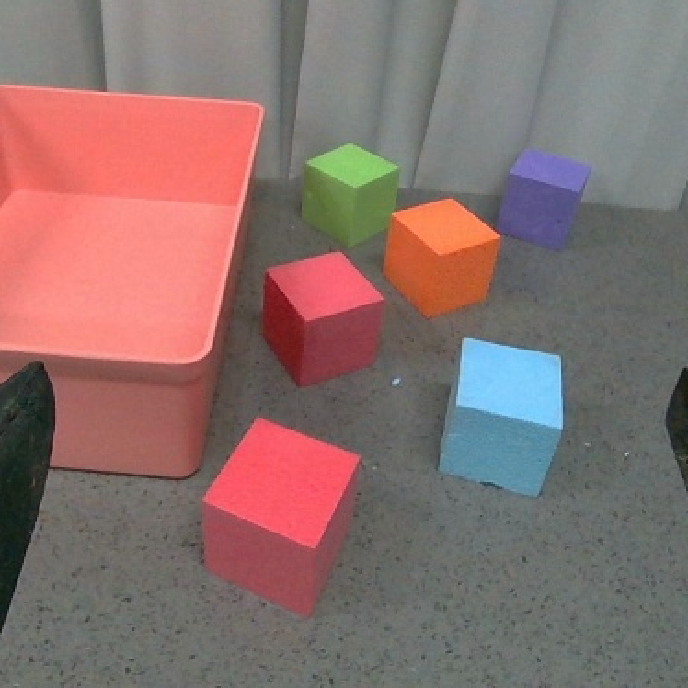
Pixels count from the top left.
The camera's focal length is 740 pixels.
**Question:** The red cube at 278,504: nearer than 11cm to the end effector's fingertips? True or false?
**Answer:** false

